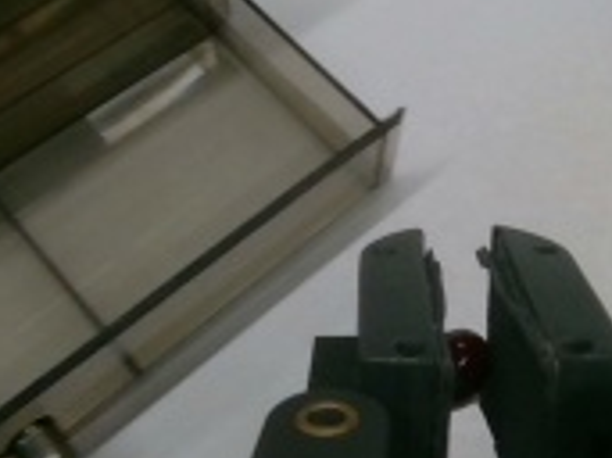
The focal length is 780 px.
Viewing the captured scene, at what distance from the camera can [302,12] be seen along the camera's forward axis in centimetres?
22.6

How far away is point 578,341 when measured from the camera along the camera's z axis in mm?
74

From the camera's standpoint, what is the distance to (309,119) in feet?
0.675

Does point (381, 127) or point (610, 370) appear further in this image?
point (381, 127)

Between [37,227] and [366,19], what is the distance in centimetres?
10.6

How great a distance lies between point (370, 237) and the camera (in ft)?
0.630

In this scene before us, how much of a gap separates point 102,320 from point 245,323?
0.107 feet

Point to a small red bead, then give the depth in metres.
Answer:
[467,359], 0.092 metres

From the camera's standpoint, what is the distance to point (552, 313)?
0.080 meters

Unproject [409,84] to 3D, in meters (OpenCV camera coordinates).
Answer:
(0.029, -0.040, 0.214)

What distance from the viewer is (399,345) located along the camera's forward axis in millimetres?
79

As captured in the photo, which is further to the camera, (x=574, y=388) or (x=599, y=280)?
(x=599, y=280)

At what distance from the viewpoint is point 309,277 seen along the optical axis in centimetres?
18.7

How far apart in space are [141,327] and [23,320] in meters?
0.042

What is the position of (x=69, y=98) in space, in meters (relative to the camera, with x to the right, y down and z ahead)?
(-0.058, -0.032, 0.200)

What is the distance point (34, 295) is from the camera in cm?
18.5

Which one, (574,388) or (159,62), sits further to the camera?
(159,62)
